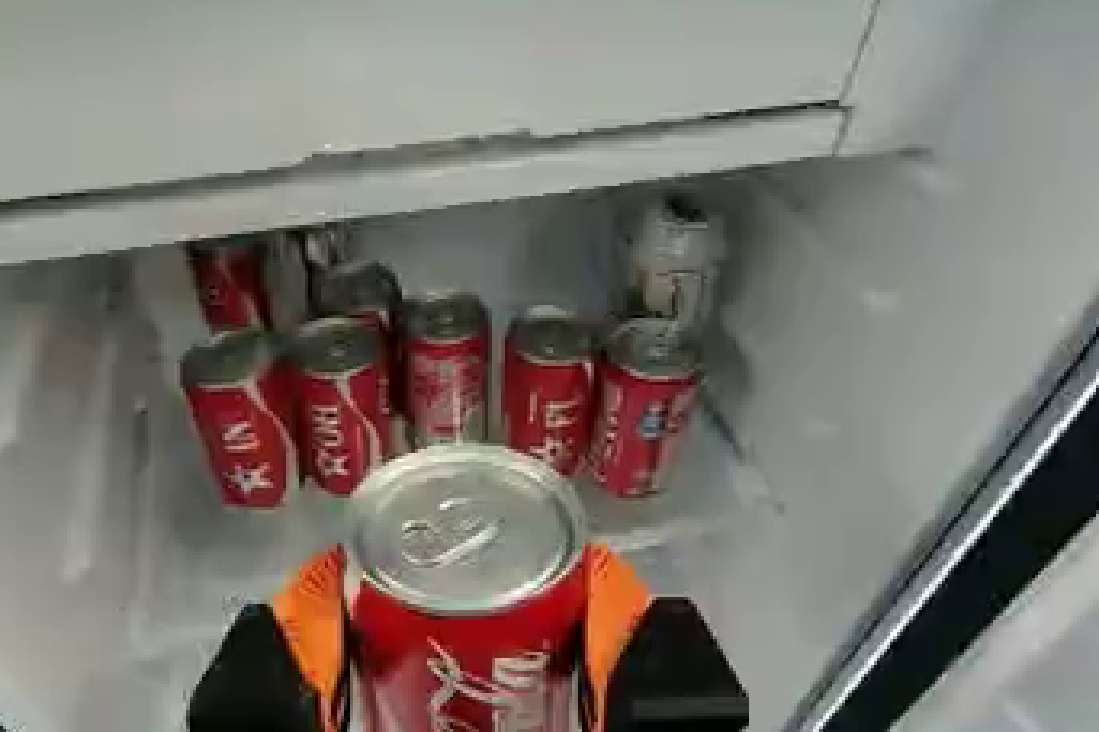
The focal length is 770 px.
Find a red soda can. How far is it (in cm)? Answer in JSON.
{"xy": [653, 351], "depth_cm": 42.8}
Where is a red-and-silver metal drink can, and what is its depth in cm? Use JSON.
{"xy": [467, 534], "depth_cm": 17.4}
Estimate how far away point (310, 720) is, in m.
0.135
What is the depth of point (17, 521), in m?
0.299
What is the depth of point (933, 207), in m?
0.316
